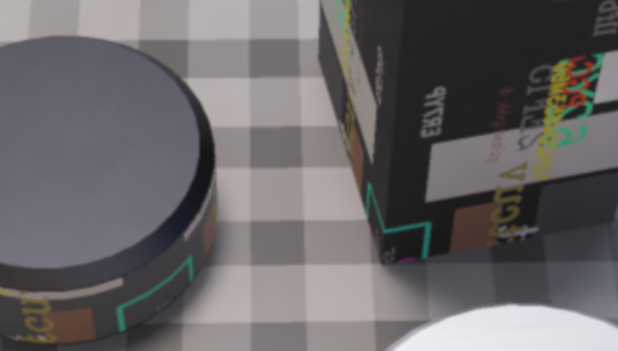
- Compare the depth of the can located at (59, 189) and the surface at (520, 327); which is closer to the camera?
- the surface at (520, 327)
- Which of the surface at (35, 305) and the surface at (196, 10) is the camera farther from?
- the surface at (196, 10)
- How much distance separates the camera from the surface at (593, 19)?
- 17.2 inches
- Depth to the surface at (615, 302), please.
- 19.6 inches
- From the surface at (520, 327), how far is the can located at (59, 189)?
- 6.2 inches
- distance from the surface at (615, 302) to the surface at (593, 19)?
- 3.8 inches
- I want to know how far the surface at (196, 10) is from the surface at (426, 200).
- 4.6 inches
